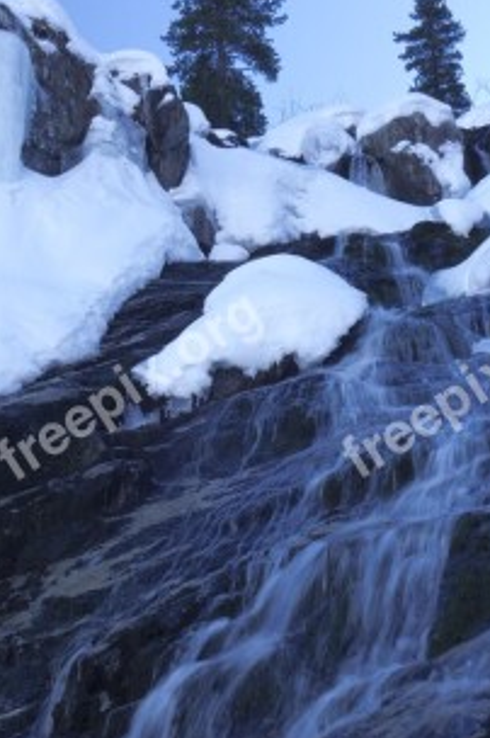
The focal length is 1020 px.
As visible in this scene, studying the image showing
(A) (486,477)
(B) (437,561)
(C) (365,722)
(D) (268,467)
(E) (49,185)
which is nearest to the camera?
(C) (365,722)

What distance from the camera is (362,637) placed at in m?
6.20

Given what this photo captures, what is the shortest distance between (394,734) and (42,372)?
871cm

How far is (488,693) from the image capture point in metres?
4.68

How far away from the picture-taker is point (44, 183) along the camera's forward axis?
17.3 metres

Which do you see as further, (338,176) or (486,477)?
(338,176)

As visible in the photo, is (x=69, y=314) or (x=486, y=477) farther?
(x=69, y=314)

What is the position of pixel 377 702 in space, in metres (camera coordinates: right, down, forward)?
(0.71, 1.79, 5.36)

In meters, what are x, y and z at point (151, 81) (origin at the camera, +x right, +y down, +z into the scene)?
(-1.82, -5.51, 20.29)

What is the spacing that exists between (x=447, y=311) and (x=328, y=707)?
25.6ft

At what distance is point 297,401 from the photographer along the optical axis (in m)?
10.9

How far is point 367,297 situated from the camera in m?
14.2

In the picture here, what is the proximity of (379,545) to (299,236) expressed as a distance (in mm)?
13376

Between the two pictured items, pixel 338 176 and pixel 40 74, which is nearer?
pixel 40 74

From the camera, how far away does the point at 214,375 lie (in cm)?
1184

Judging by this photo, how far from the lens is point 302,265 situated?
1355cm

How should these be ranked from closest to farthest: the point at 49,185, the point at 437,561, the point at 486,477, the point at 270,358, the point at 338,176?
the point at 437,561, the point at 486,477, the point at 270,358, the point at 49,185, the point at 338,176

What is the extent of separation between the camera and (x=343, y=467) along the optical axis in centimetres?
883

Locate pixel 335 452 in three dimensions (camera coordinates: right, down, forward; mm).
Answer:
(834, 773, 9392)

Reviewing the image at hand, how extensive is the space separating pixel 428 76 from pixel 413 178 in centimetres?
1234

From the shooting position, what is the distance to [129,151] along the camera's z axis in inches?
746

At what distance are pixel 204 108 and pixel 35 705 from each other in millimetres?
25655

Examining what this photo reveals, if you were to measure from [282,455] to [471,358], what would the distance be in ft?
8.97
